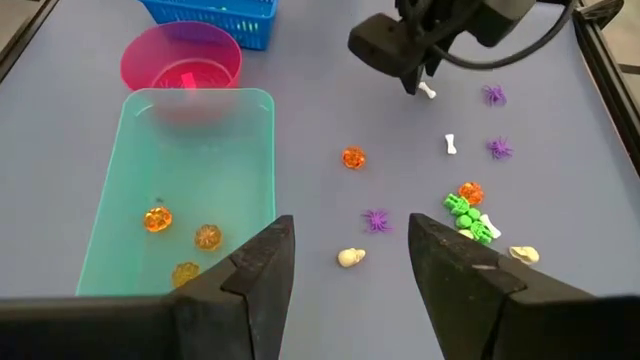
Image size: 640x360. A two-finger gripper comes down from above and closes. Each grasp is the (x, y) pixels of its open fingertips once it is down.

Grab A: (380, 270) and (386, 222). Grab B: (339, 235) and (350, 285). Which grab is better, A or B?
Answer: B

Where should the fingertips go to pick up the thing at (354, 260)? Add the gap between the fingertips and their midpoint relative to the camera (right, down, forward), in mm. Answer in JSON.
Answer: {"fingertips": [[348, 240], [355, 279]], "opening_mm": 35, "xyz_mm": [30, 72, 293]}

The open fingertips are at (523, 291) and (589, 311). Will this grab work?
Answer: No

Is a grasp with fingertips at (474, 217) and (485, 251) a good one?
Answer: No

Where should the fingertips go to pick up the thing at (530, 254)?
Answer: [[516, 238], [526, 275]]

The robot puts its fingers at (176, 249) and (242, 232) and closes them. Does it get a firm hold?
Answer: Yes

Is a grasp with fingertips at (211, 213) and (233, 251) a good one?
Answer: No

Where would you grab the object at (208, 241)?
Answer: [[187, 253], [231, 223]]

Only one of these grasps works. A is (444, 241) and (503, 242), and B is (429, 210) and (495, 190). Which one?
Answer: B

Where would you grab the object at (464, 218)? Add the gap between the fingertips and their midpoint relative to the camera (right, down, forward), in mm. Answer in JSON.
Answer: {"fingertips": [[459, 180], [482, 247]], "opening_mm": 73, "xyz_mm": [153, 33, 326]}

